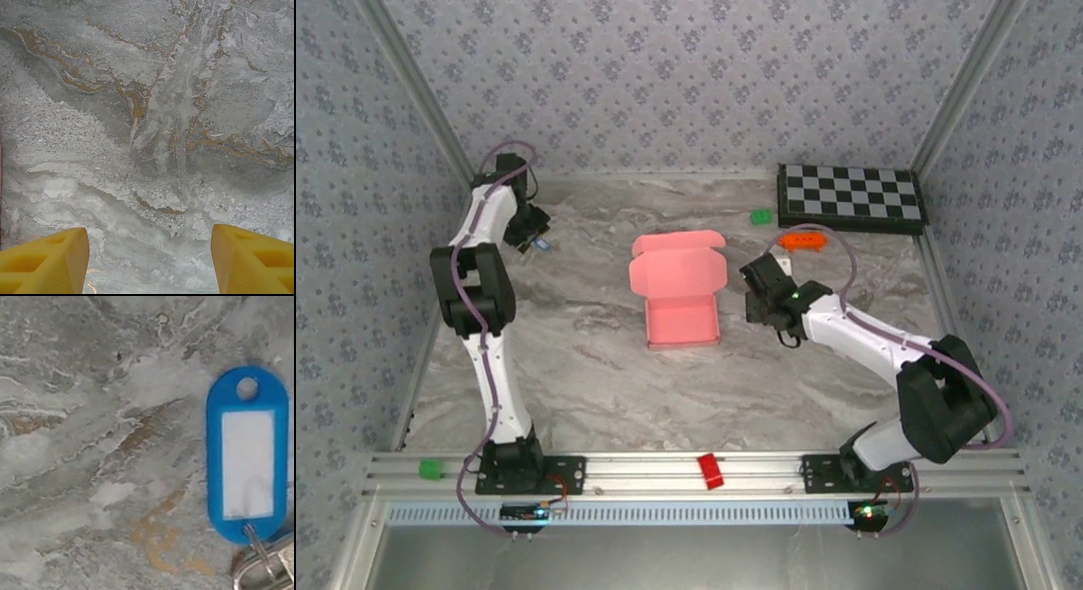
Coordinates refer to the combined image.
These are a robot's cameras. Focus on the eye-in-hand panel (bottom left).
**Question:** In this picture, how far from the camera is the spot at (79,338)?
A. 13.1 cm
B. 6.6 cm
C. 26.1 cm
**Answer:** A

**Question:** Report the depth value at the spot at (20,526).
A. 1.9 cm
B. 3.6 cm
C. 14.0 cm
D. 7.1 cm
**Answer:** C

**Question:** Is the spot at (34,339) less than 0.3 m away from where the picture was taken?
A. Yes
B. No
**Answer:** A

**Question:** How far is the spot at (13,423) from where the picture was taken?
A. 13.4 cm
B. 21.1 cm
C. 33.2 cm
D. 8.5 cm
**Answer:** A

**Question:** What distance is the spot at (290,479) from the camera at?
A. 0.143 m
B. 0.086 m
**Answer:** A

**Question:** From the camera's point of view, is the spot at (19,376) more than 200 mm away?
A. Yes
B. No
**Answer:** B

